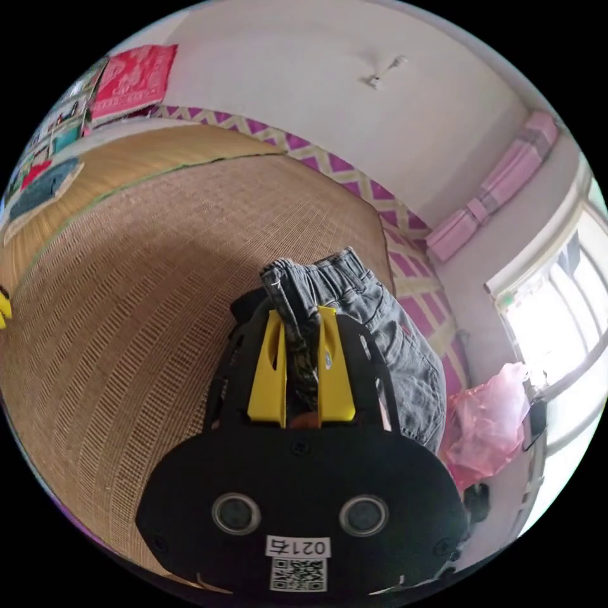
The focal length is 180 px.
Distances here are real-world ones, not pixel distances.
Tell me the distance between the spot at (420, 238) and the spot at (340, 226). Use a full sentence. Going straight from the spot at (420, 238) to the spot at (340, 226) covers 98 cm.
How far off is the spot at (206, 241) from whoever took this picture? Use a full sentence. Looking through the camera, the spot at (206, 241) is about 34 cm away.
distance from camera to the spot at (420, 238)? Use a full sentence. The estimated depth of the spot at (420, 238) from the camera is 123 cm.
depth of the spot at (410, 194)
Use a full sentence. The spot at (410, 194) lies at roughly 104 cm from the camera.
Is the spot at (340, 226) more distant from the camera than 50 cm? yes
